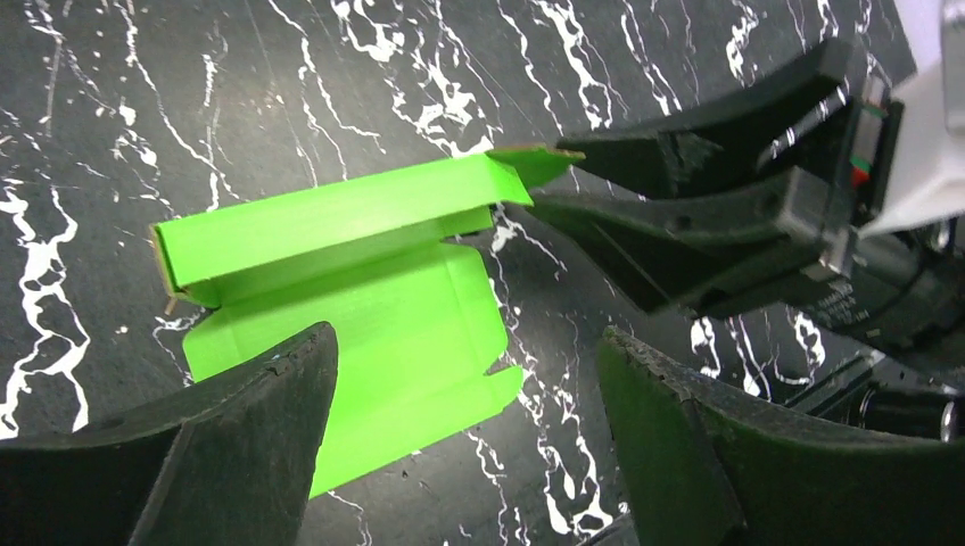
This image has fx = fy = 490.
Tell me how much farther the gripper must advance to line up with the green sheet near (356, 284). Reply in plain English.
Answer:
Close to 0.08 m.
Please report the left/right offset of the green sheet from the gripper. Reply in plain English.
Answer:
About 0.06 m left, I think.
